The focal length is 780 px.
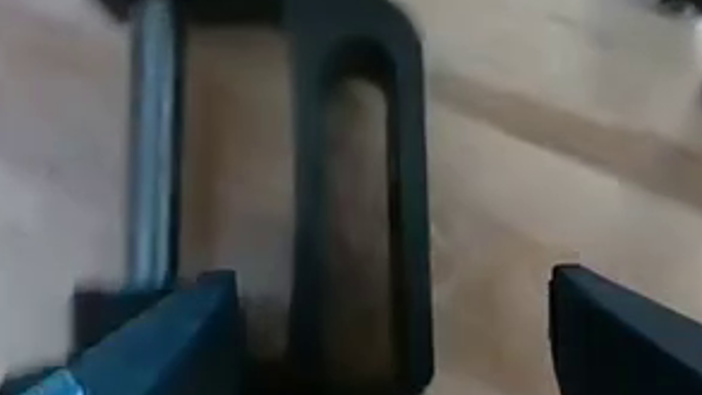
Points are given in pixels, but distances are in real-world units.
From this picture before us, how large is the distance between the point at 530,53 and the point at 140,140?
0.074 m

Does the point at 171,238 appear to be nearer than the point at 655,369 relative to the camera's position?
No

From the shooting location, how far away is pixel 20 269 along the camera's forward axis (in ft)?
0.452

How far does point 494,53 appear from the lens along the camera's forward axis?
0.147 m

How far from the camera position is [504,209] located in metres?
0.141

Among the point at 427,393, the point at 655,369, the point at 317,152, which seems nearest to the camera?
the point at 655,369

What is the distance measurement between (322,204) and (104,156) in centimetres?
5.1

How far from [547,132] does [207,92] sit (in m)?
0.064

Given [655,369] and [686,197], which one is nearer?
[655,369]

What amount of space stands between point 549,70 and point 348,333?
62 millimetres

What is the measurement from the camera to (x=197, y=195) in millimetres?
141

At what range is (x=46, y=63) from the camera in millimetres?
145

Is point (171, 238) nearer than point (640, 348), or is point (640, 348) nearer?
point (640, 348)

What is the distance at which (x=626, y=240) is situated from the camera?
0.140m

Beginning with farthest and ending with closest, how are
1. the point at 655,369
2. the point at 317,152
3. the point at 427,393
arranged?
the point at 427,393 → the point at 317,152 → the point at 655,369

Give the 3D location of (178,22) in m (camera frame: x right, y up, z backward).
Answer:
(-0.028, 0.028, -0.123)

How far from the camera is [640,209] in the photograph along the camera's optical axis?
5.56 inches

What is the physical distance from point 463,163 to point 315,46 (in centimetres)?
4.2

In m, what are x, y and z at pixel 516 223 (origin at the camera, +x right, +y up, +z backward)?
(0.030, -0.005, -0.140)

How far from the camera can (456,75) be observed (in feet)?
0.478

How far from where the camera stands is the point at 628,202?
142mm

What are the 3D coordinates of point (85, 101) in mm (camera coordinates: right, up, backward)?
(-50, 18, -144)

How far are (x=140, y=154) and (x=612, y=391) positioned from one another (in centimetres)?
7.5
